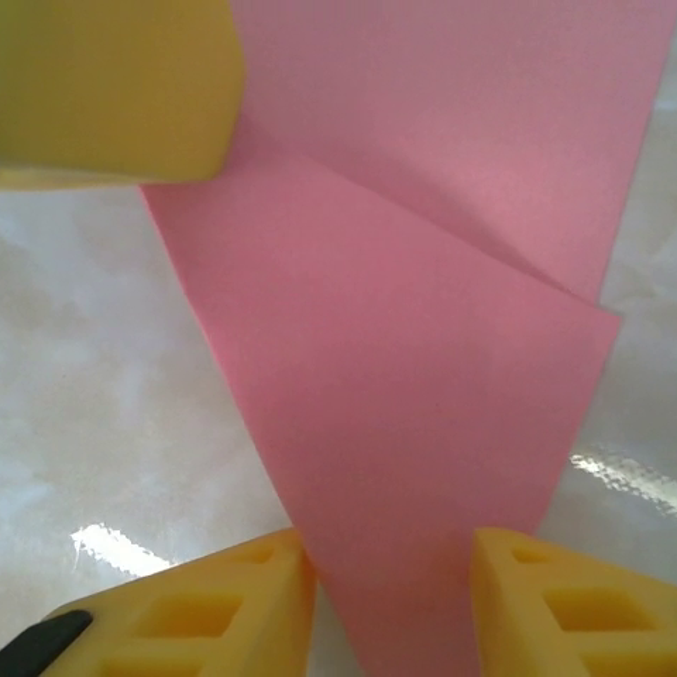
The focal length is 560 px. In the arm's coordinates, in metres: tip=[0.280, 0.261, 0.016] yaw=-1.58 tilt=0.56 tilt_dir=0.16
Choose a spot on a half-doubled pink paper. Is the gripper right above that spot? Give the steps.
Half-doubled pink paper: pixel (492, 116)
Going straight down, the gripper lands at: (398, 544)
Offset right in the image ≈ 0.018 m
Offset up in the image ≈ 0.078 m
Image right, in the arm's axes = (cos(yaw), sin(yaw)) = (cos(-1.58), sin(-1.58)) = (-0.009, -1.000)
Image up, in the arm's axes = (-sin(yaw), cos(yaw)) = (1.000, -0.009)
Move = offset right · image right + offset up · image up = 0.018 · (-0.009, -1.000) + 0.078 · (1.000, -0.009) = (0.078, -0.019) m
Goal = tip + move = (0.280, 0.261) + (0.078, -0.019) = (0.358, 0.242) m
Length of the move = √(0.078² + (-0.019)²) = 0.080 m
Lined up (within 0.02 m)? 0.080 ≥ 0.02, so no
